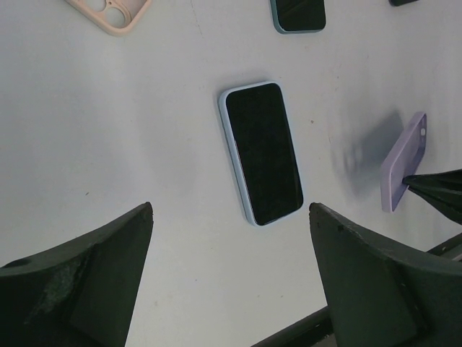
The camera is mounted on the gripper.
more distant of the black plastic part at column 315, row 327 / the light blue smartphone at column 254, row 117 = the black plastic part
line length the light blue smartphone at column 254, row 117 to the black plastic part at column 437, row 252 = 44 centimetres
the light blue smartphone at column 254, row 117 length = 15 centimetres
